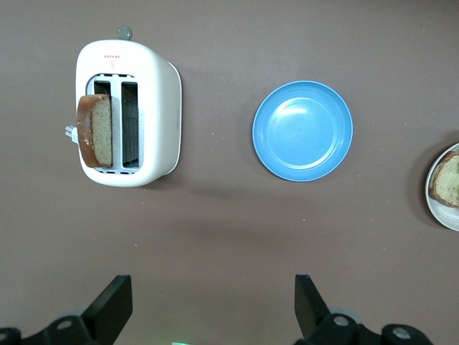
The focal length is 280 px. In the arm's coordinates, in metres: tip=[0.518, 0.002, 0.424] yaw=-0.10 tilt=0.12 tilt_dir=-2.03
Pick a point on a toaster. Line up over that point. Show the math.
Toaster: pixel (120, 68)
Spot straight below the gripper: (235, 164)
Error right in the image ~ -0.162 m
Error up in the image ~ 0.169 m
Image right, in the arm's axes = (cos(yaw), sin(yaw)) = (cos(-0.10), sin(-0.10)) = (0.995, -0.100)
Image up, in the arm's axes = (-sin(yaw), cos(yaw)) = (0.100, 0.995)
Move = error right * image right + error up * image up = -0.162 * (0.995, -0.100) + 0.169 * (0.100, 0.995) = (-0.144, 0.184) m
Goal = tip + move = (0.518, 0.002) + (-0.144, 0.184) = (0.374, 0.186) m
Length of the move = sqrt((-0.144)**2 + 0.184**2) = 0.234 m
Lined up before the move (within 0.02 m)? 0.234 >= 0.02, so no
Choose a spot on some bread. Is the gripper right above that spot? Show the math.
Bread: pixel (95, 107)
Spot straight below the gripper: (235, 164)
Error right in the image ~ -0.180 m
Error up in the image ~ 0.113 m
Image right, in the arm's axes = (cos(yaw), sin(yaw)) = (cos(-0.10), sin(-0.10)) = (0.995, -0.100)
Image up, in the arm's axes = (-sin(yaw), cos(yaw)) = (0.100, 0.995)
Move = error right * image right + error up * image up = -0.180 * (0.995, -0.100) + 0.113 * (0.100, 0.995) = (-0.168, 0.130) m
Goal = tip + move = (0.518, 0.002) + (-0.168, 0.130) = (0.350, 0.132) m
Length of the move = sqrt((-0.168)**2 + 0.130**2) = 0.212 m
Lined up (within 0.02 m)? 0.212 >= 0.02, so no
